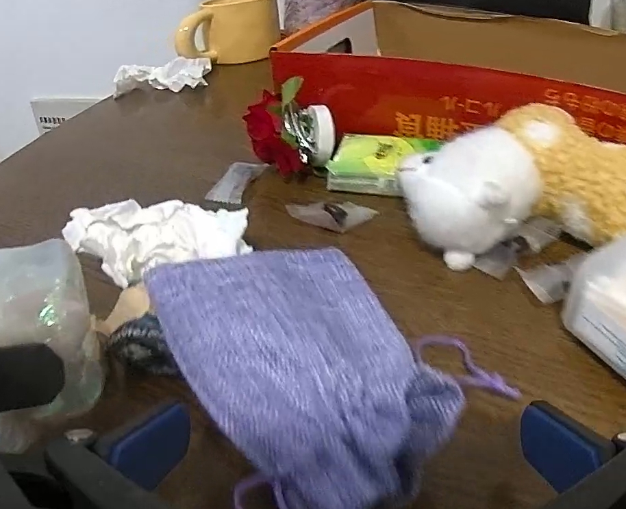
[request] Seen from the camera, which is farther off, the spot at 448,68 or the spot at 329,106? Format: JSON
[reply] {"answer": "spot at 329,106"}
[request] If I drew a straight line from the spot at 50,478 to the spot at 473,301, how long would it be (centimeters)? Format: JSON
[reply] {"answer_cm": 18.9}
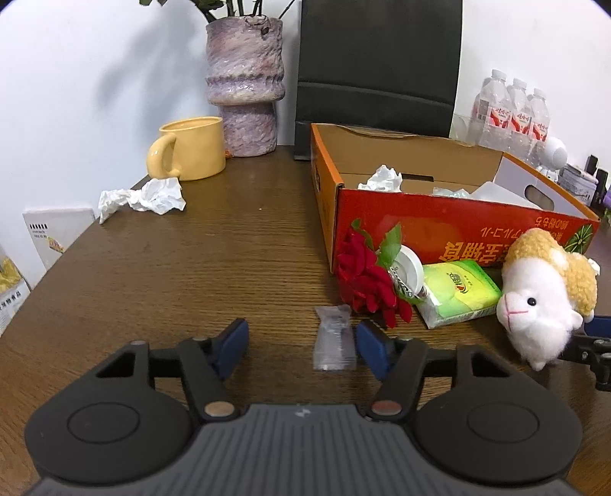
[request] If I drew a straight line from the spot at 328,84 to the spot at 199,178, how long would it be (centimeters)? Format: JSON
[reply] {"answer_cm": 23.6}
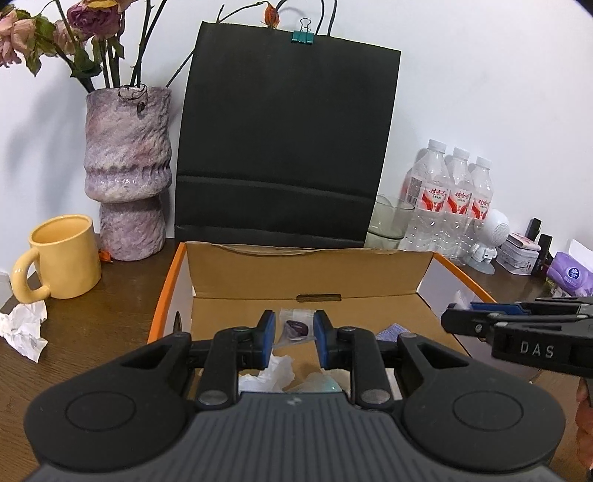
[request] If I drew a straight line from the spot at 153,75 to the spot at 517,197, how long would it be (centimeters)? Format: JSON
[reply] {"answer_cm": 80.8}
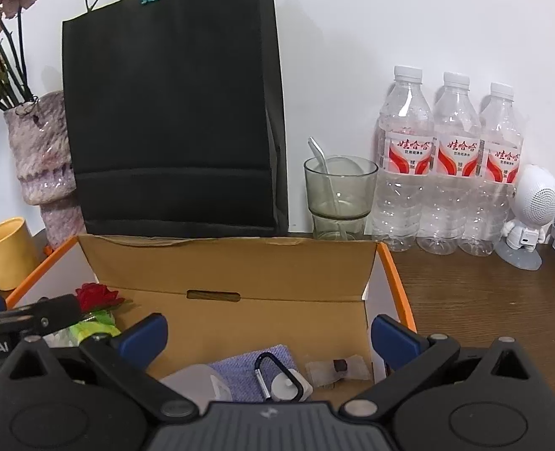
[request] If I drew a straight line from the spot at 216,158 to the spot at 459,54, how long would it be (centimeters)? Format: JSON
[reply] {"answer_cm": 32.0}
